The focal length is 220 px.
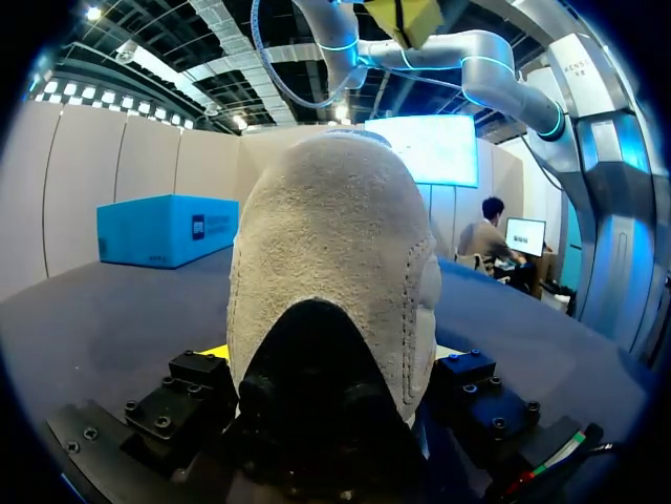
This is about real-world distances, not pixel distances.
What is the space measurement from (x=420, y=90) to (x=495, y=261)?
3.635m

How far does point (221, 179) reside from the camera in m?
2.362

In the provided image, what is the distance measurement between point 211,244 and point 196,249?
7.4 cm

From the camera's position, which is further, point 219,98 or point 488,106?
point 219,98

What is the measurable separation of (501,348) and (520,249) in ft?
8.314

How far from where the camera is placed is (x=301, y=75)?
11.262 ft

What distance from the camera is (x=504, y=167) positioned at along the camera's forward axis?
1899mm

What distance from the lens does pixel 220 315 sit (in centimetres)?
20.1

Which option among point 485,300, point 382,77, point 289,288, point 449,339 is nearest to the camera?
point 289,288

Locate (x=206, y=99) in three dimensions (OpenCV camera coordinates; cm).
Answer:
(-312.3, -385.5, 371.7)

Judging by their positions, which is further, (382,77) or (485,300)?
(382,77)

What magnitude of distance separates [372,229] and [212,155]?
9.304 ft

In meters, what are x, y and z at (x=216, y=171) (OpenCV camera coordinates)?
(-1.418, -1.031, 2.275)

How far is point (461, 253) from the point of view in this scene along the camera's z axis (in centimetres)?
177.9

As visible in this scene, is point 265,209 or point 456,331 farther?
point 456,331

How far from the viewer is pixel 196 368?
0.203 ft

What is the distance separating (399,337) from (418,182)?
6.327ft

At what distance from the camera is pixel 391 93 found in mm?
3662

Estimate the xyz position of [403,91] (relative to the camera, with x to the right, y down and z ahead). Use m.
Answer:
(1.386, -3.294, 3.370)

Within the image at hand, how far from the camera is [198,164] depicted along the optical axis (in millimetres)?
2064

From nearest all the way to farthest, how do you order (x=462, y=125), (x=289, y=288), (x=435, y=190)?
(x=289, y=288) → (x=462, y=125) → (x=435, y=190)

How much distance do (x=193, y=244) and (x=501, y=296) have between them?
59.6 cm

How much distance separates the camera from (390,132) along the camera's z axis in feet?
5.834
